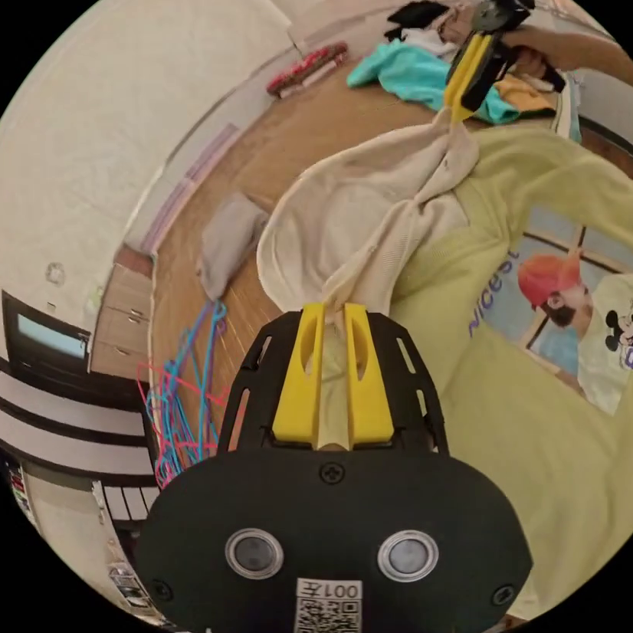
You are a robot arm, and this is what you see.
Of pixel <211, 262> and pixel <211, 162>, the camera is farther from pixel <211, 162>.
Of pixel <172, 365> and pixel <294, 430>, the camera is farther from pixel <172, 365>.
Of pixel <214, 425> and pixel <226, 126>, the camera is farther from pixel <226, 126>.
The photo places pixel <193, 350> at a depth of 0.50 metres.
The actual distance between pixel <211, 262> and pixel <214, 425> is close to 0.36 metres.
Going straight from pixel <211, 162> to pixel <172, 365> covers 1.57 metres.
